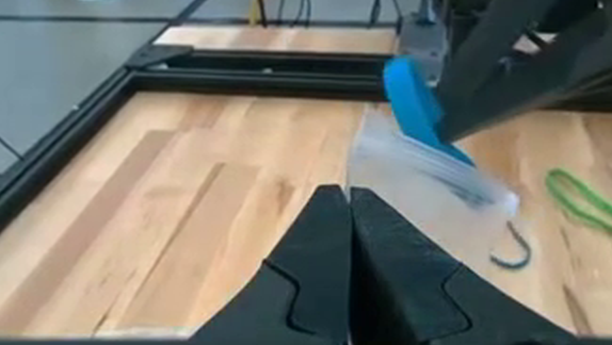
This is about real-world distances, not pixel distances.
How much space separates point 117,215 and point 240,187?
0.333ft

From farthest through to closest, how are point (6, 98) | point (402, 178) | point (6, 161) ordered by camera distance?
1. point (6, 98)
2. point (6, 161)
3. point (402, 178)

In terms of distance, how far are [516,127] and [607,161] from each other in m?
0.08

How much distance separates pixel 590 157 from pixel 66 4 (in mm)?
3284

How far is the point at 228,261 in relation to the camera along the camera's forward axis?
443 millimetres

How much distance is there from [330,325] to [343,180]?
451mm

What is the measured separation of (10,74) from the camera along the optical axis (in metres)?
2.56

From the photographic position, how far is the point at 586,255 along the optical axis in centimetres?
42.4

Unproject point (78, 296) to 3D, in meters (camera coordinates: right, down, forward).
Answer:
(-0.157, 0.085, 0.424)

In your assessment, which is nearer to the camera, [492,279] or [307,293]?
[307,293]

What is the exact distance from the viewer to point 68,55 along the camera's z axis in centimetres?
269.0

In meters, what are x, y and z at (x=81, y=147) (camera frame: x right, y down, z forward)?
(-0.217, -0.024, 0.584)

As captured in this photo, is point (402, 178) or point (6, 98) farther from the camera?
point (6, 98)

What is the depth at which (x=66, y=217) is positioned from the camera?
49.8 centimetres

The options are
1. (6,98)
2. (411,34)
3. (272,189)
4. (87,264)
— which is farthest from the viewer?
(6,98)

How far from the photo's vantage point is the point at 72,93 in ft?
7.81

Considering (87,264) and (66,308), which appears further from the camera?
(87,264)

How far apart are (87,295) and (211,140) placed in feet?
0.66

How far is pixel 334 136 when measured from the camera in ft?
1.87

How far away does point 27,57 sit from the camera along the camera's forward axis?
270.0 cm

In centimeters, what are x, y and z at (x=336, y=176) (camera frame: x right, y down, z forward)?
(2.5, 0.2, 51.9)

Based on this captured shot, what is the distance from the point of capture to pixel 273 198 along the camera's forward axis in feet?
1.64

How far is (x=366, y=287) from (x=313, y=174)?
439 mm
